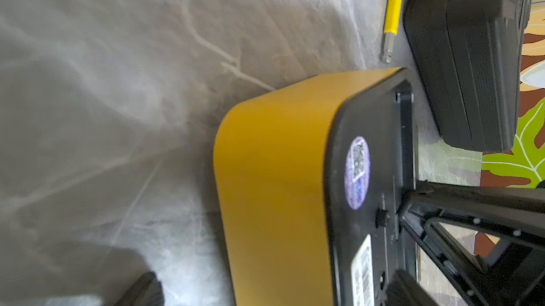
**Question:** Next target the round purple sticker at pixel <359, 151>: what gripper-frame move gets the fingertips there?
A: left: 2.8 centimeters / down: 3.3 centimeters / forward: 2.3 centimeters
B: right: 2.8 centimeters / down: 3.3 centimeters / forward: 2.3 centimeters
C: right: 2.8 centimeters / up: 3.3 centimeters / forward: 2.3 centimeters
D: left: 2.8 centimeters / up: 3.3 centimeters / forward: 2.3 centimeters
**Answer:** C: right: 2.8 centimeters / up: 3.3 centimeters / forward: 2.3 centimeters

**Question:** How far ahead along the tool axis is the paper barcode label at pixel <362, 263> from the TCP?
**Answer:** 1.0 centimeters

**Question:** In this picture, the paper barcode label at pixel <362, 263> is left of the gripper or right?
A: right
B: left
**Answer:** A: right

